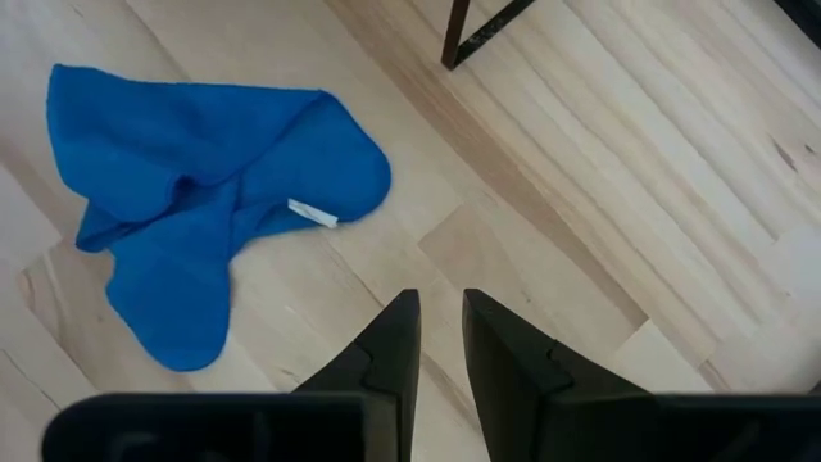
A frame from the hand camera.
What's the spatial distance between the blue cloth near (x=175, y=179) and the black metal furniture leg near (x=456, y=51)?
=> 20.3 cm
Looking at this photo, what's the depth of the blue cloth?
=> 25.7 cm
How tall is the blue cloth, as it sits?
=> 4.7 cm
